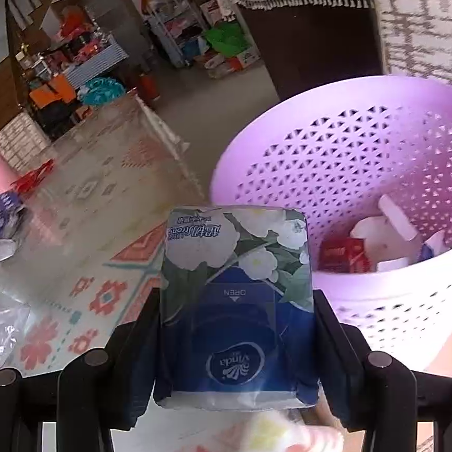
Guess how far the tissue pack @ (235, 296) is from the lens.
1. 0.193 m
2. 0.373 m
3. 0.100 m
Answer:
3
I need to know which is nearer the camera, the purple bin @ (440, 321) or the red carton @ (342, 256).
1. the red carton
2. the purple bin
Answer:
2
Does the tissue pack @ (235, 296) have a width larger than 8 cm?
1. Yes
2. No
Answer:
2
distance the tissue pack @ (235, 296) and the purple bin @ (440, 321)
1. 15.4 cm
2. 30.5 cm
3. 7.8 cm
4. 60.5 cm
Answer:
1
